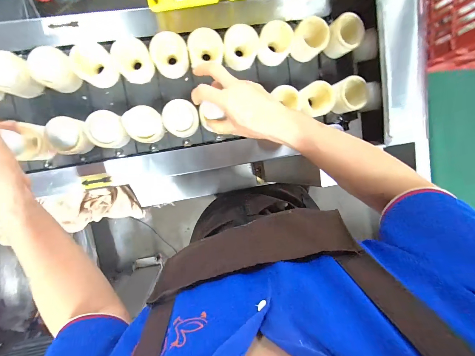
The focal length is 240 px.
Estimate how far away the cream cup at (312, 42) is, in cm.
42.4
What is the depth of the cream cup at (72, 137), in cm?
40.9
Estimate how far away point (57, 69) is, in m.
0.367
